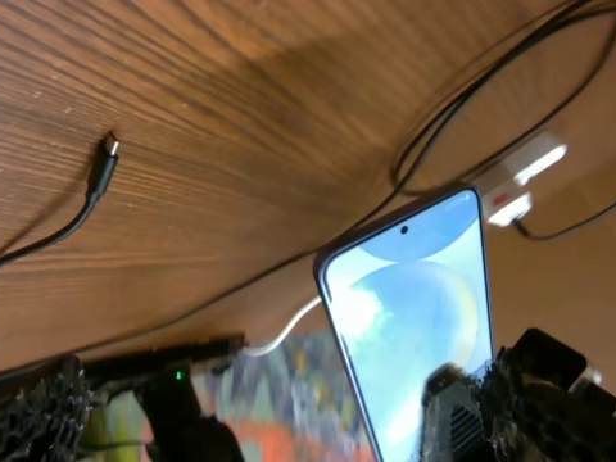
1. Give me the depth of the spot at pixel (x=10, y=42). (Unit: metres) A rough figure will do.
0.13 m.
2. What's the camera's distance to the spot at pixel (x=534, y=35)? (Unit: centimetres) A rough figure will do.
27 cm.
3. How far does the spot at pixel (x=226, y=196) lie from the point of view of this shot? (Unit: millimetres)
273 mm.
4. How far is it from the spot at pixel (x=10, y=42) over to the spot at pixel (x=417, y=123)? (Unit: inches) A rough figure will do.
10 in.
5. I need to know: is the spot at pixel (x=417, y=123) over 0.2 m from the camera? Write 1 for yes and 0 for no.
1
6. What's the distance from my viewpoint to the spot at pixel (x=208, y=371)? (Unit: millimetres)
598 mm.
